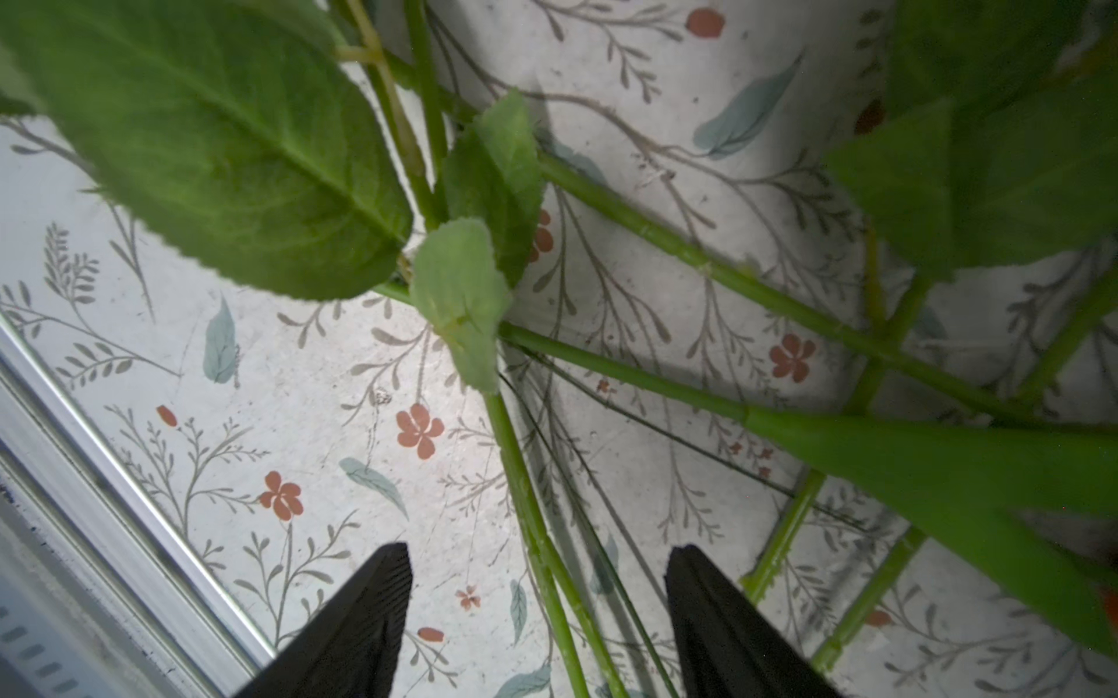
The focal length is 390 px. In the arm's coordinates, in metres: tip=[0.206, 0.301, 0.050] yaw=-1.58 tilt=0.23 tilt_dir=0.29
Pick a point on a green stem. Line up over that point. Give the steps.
Green stem: pixel (526, 483)
Going straight down, the gripper lands at: (553, 464)
Gap right in the image ≈ -0.009 m
Gap up in the image ≈ -0.004 m
Image right, in the arm's axes = (cos(yaw), sin(yaw)) = (cos(-1.58), sin(-1.58)) = (-0.009, -1.000)
Image up, in the arm's axes = (-sin(yaw), cos(yaw)) = (1.000, -0.009)
Move = gap right · image right + gap up · image up = -0.009 · (-0.009, -1.000) + (-0.004) · (1.000, -0.009) = (-0.004, 0.009) m
Goal = tip + move = (0.206, 0.301) + (-0.004, 0.009) = (0.202, 0.310) m
Distance to move = √((-0.004)² + 0.009²) = 0.010 m
Lined up before the move (within 0.02 m)? 0.010 < 0.02, so yes
